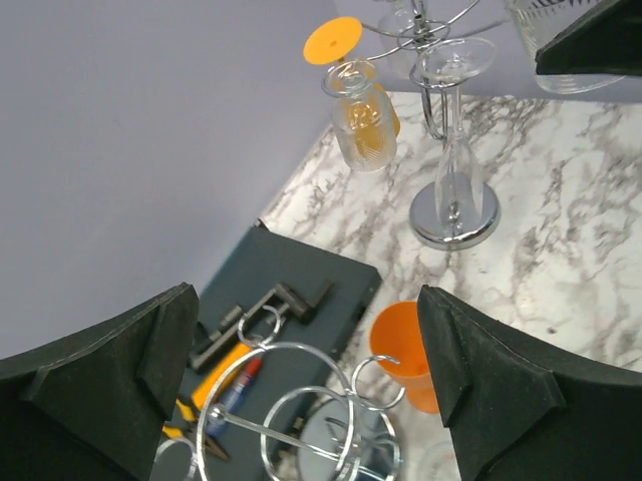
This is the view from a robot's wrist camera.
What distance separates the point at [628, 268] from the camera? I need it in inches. The camera is 20.5 inches from the point at [628, 268].
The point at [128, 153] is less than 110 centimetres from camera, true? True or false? True.
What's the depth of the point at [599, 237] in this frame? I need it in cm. 55.8 centimetres or so.
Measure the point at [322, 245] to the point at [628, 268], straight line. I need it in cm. About 46.6 centimetres, straight-line.
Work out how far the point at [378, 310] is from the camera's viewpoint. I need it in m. Roughly 0.619 metres from the viewpoint.
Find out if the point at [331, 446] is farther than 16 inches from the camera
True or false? True.
